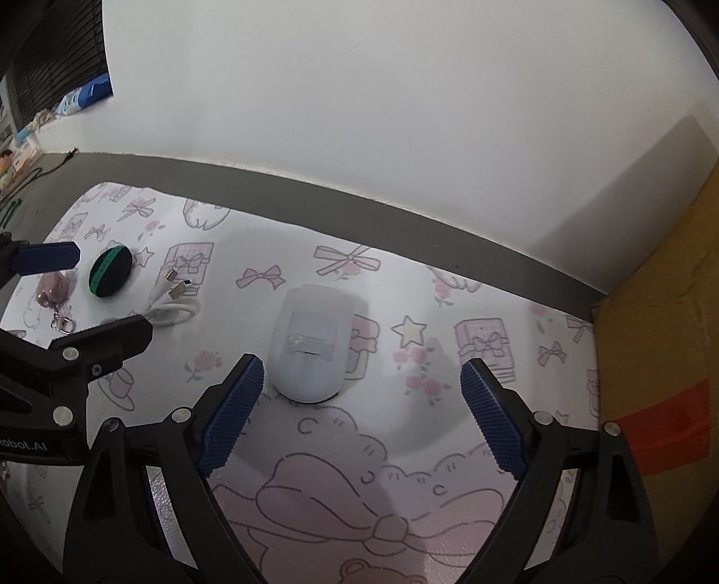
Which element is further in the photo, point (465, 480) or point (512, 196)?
point (512, 196)

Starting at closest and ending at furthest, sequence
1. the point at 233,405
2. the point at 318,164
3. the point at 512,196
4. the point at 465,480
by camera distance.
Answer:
the point at 233,405
the point at 465,480
the point at 512,196
the point at 318,164

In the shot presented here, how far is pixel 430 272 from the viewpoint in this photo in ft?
0.567

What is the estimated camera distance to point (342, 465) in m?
0.106

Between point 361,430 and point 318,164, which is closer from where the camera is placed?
point 361,430

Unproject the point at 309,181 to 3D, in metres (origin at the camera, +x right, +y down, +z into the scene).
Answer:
(-0.041, -0.083, 0.210)

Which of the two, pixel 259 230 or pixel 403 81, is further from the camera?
pixel 259 230

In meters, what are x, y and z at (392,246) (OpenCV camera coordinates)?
(0.021, -0.025, 0.181)

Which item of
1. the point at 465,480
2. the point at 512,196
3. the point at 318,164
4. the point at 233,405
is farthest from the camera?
the point at 318,164

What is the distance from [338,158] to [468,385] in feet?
0.552

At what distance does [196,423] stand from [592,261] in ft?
0.896

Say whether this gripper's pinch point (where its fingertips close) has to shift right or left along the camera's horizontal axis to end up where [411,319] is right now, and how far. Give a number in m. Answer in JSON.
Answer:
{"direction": "right", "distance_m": 0.027}

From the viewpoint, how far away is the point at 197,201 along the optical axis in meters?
0.187

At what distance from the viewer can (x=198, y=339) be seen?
12.9 centimetres

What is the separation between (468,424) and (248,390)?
0.106 meters

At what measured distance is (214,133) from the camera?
190mm

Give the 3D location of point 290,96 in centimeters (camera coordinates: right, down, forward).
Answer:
(-4.7, -12.7, 15.2)

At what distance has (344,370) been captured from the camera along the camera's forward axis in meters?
0.121

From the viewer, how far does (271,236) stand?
0.569 ft

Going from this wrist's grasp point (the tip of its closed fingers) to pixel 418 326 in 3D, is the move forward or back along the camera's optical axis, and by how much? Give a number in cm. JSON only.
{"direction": "forward", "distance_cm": 2.1}

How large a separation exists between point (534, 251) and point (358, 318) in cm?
15.4

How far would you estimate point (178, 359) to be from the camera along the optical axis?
12.1 centimetres

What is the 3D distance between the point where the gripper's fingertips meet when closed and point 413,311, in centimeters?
4.4

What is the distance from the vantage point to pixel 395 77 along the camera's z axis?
5.00 inches

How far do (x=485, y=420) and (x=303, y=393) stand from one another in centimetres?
7.7

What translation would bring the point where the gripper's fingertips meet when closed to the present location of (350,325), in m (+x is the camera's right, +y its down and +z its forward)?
(-0.006, -0.017, 0.002)

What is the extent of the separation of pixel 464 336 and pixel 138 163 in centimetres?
36.2
